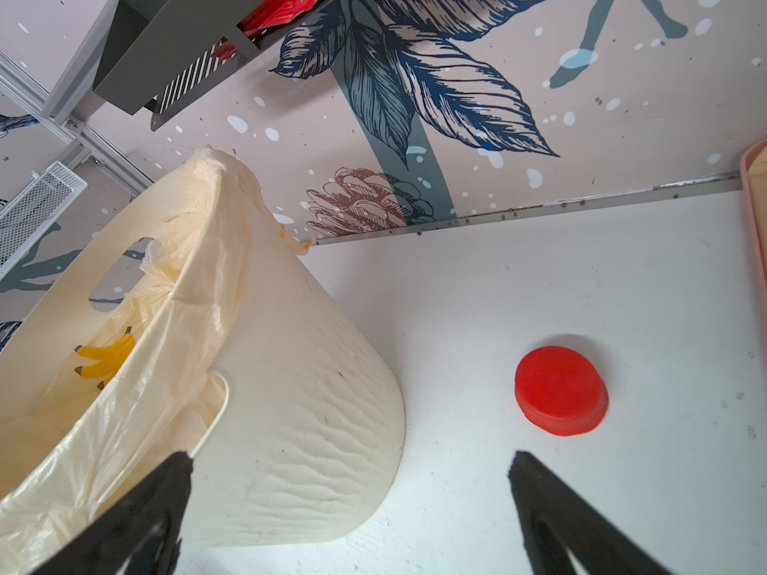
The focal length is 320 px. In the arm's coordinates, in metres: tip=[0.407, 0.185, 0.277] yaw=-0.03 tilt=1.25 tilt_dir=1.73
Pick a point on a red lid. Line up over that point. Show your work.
Red lid: at (561, 392)
Going straight down, the gripper lands at: (506, 553)
Gap right in the picture ≈ 0.081 m
Gap up in the picture ≈ 0.098 m
Picture right, in the arm's axes = (cos(yaw), sin(yaw)) = (cos(-0.03), sin(-0.03)) = (1.000, -0.030)
Picture up, in the arm's axes = (-sin(yaw), cos(yaw)) = (0.030, 1.000)
Move = gap right × picture right + gap up × picture up = 0.081 × (1.000, -0.030) + 0.098 × (0.030, 1.000) = (0.084, 0.096) m
Target = tip + move = (0.407, 0.185) + (0.084, 0.096) = (0.491, 0.281) m
Length of the move = √(0.084² + 0.096²) = 0.128 m
Lined up to begin with (within 0.02 m)? 0.128 ≥ 0.02, so no
